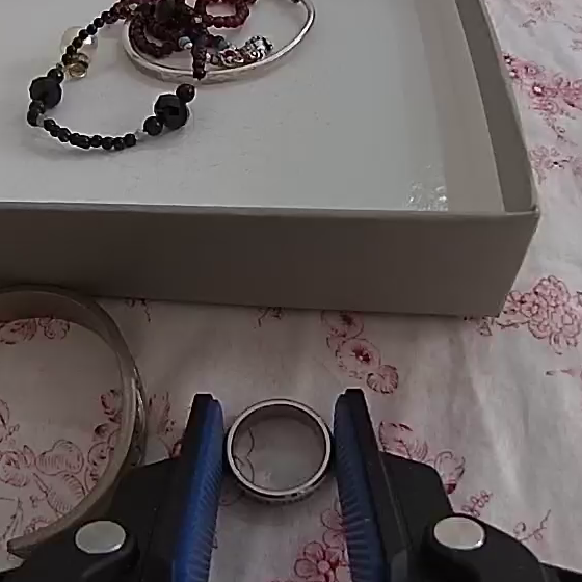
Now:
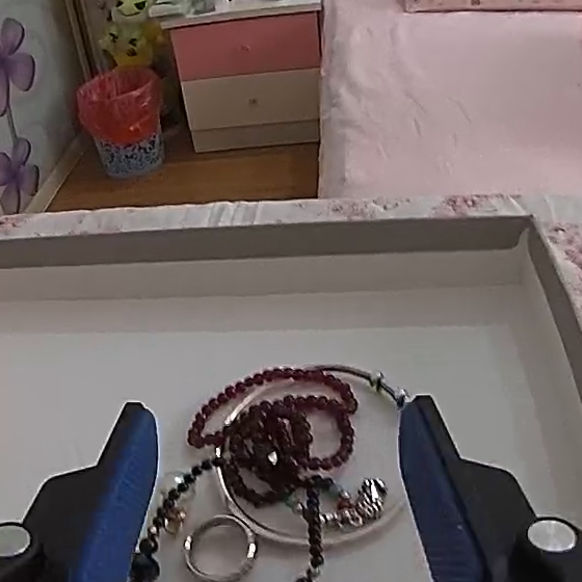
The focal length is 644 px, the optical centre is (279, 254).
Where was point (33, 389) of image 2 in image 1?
out of view
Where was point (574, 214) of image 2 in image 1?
out of view
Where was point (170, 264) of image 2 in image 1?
out of view
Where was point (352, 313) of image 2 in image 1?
out of view
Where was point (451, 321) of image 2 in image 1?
out of view
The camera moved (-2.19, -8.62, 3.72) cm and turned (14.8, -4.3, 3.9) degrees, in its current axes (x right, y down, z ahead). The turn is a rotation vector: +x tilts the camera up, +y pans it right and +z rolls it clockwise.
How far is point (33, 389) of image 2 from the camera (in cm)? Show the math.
Same point in image 1: out of view, so can't triangulate
Depth ≈ 23.9 cm
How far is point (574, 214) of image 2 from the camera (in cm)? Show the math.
Same point in image 1: out of view, so can't triangulate
Depth ≈ 29.4 cm
